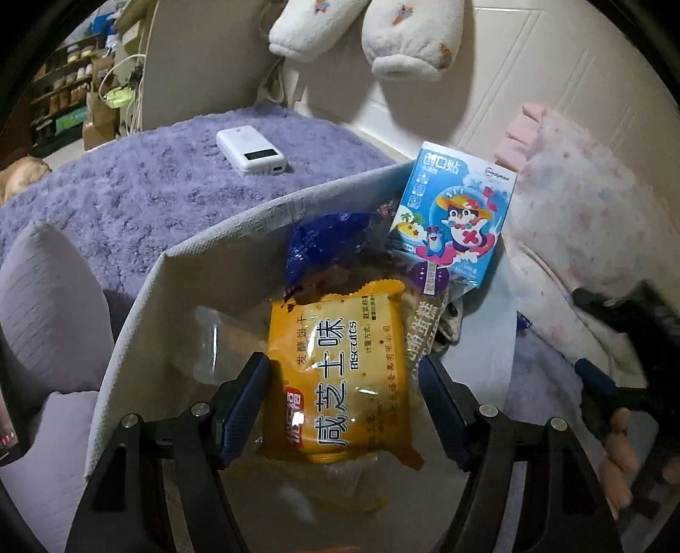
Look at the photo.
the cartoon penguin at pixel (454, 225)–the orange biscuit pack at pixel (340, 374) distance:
13.6 cm.
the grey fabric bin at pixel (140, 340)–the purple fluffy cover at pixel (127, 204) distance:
23.6 cm.
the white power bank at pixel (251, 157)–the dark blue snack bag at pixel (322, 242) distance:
23.3 cm.
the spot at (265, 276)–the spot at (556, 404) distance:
35.1 cm.
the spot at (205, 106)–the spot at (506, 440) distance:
68.7 cm.
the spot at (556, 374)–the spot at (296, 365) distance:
34.4 cm.
